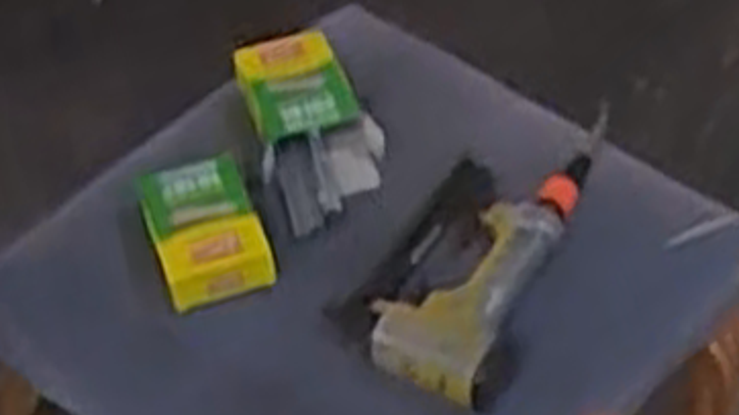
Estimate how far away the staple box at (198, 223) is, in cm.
115.5
